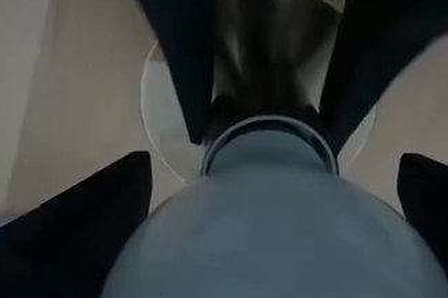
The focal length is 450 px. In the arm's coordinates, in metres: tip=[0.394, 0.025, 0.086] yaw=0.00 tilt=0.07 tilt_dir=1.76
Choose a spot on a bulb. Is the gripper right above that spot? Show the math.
Bulb: pixel (276, 253)
Spot straight below the gripper: (272, 166)
Gap right in the image ≈ -0.004 m
Gap up in the image ≈ 0.010 m (measured parallel to the ground, though from here the point appears below the landing spot)
Image right, in the arm's axes = (cos(yaw), sin(yaw)) = (cos(0.00), sin(0.00)) = (1.000, 0.000)
Image up, in the arm's axes = (-sin(yaw), cos(yaw)) = (0.000, 1.000)
Move = gap right · image right + gap up · image up = -0.004 · (1.000, 0.000) + 0.010 · (0.000, 1.000) = (-0.004, 0.010) m
Goal = tip + move = (0.394, 0.025) + (-0.004, 0.010) = (0.390, 0.035) m
Distance to move = √((-0.004)² + 0.010²) = 0.011 m
Lined up (within 0.02 m)? 0.011 < 0.02, so yes
